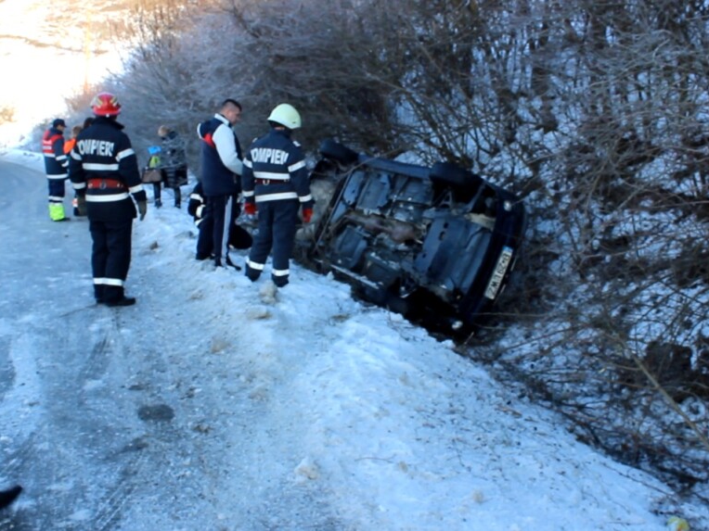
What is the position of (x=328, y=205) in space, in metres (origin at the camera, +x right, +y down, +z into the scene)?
(-0.31, -0.70, 7.91)

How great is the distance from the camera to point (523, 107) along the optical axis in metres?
8.33

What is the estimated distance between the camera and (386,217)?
726cm

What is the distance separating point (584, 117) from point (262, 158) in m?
2.87

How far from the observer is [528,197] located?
7.89 m

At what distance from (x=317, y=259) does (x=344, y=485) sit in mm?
4513

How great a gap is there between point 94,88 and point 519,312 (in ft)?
96.6

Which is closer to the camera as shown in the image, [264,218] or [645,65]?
[645,65]

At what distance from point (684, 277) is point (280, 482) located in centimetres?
310

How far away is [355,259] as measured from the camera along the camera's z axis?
7.30m

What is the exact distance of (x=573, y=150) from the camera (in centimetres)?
535

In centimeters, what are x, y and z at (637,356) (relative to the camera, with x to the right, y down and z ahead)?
(178, 57, 436)

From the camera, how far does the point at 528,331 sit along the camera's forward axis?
621 centimetres

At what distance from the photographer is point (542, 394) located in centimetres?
528

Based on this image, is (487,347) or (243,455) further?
(487,347)

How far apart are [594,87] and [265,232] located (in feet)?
10.8

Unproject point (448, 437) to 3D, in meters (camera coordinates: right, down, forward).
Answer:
(0.56, 1.03, 4.08)

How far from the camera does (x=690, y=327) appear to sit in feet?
15.8

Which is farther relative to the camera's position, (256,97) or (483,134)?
(256,97)

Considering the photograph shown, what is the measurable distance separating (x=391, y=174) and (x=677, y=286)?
3.40m

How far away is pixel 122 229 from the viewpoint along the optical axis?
6.37 meters

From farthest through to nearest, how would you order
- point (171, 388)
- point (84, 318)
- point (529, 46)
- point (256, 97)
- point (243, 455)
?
point (256, 97) → point (529, 46) → point (84, 318) → point (171, 388) → point (243, 455)

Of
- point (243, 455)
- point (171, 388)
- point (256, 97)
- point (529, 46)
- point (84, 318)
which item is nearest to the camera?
point (243, 455)
